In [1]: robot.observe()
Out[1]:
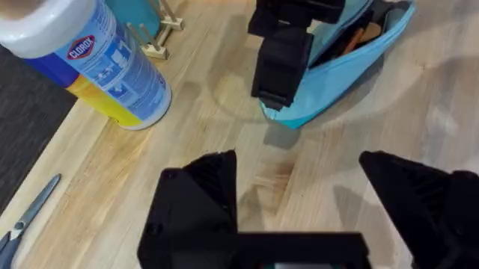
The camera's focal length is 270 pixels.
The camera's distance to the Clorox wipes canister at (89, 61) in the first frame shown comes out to 29.8 centimeters.
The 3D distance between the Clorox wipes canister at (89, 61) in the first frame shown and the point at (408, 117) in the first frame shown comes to 39.8 centimeters.
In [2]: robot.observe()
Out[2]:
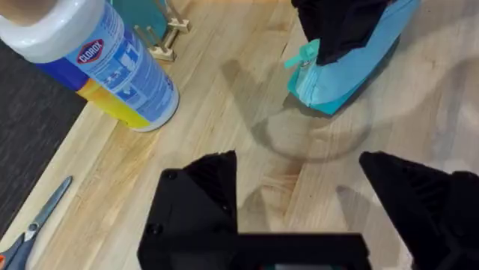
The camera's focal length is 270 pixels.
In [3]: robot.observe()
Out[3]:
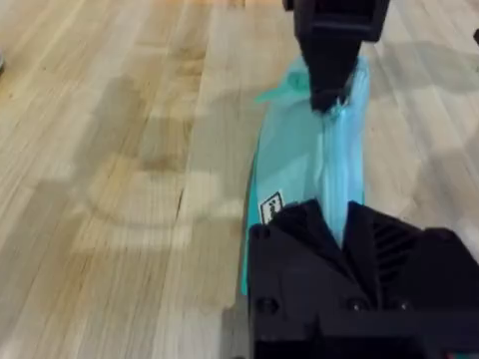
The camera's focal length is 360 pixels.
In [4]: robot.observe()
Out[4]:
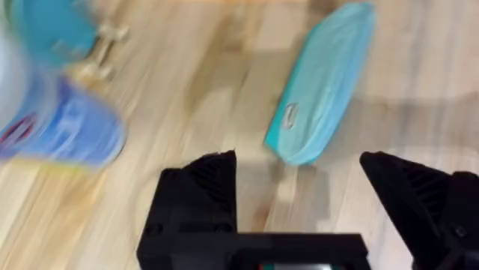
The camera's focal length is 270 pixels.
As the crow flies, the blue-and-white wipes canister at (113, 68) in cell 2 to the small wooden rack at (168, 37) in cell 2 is 21.9 centimeters.
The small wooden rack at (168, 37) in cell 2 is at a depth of 51.0 centimeters.
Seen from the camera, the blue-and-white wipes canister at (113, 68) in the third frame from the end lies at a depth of 31.9 centimeters.
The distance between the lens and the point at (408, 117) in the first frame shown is 36.0 centimeters.
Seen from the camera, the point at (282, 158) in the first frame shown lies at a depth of 37.5 centimeters.
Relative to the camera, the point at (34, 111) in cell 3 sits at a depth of 36.9 centimeters.
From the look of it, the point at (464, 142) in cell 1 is 33.6 centimeters from the camera.
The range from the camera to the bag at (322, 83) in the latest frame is 30.8 centimeters.
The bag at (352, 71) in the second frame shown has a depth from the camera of 33.8 centimeters.
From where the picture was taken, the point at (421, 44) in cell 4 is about 42.5 centimeters away.
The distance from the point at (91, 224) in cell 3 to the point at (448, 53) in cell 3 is 49.7 centimeters.
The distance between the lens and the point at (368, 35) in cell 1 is 36.3 centimeters.
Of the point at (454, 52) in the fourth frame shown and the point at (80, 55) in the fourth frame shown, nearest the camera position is the point at (80, 55) in the fourth frame shown.
